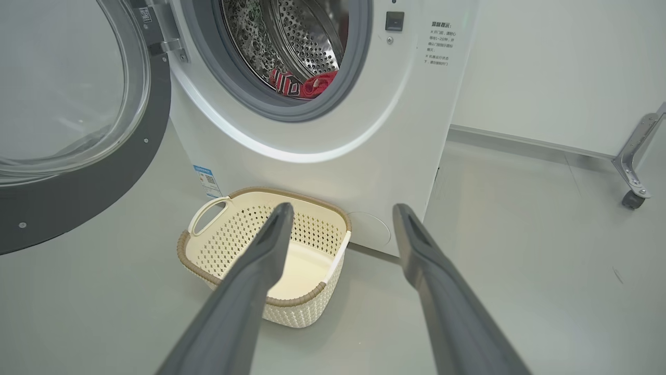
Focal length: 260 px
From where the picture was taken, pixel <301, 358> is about 16.9 in away.
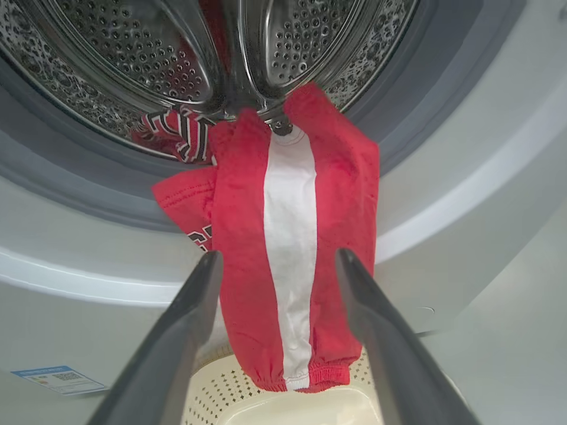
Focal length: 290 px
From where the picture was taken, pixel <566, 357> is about 16.5 in away.
